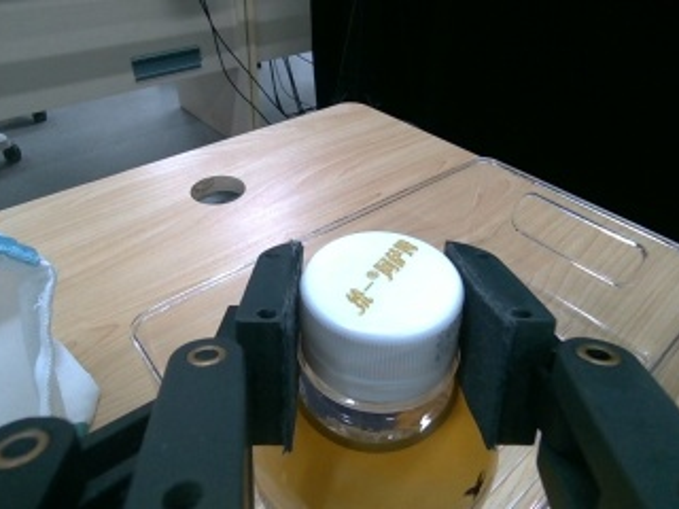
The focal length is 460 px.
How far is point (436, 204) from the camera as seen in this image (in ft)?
1.375

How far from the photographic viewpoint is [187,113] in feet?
6.441

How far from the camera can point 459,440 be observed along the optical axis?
0.285ft

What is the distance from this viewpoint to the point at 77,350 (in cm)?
27.8

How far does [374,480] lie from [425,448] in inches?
0.43

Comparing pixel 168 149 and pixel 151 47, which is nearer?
pixel 151 47

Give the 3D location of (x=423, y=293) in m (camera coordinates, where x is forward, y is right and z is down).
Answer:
(0.086, 0.015, 0.007)

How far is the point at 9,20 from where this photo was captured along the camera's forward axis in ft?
3.457

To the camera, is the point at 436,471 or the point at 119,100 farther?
the point at 119,100

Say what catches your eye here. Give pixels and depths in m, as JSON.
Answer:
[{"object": "bottle", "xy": [382, 319], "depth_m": 0.081}]

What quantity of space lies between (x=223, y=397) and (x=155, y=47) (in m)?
1.482

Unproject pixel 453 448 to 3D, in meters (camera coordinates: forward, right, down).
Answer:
(0.086, 0.021, 0.036)

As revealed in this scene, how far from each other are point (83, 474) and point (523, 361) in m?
0.066

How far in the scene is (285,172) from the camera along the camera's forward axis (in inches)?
17.91

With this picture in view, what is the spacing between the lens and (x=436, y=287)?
0.087m

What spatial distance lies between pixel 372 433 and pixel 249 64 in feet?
5.314

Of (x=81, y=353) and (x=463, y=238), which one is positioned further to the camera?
(x=463, y=238)

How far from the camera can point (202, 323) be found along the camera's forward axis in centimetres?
30.1
